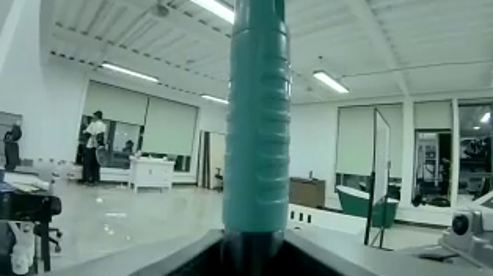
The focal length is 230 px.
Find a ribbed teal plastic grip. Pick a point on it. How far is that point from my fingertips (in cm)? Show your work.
Where the fingertips would meet: pixel (263, 224), depth ≈ 11.0 cm
Ribbed teal plastic grip: pixel (255, 204), depth ≈ 8.0 cm
Ahead = object depth - fingertip depth = 8.0 - 11.0 = -3.0 cm
Right of the fingertips ≈ -0.5 cm
Down from the fingertips ≈ -2.2 cm
Straight-line distance = √(ahead² + right² + down²) = √((-3.0)² + (-0.5)² + (-2.2)²) = 3.8 cm
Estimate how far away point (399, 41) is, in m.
2.886
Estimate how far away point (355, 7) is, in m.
2.095
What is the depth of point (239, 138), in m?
0.085
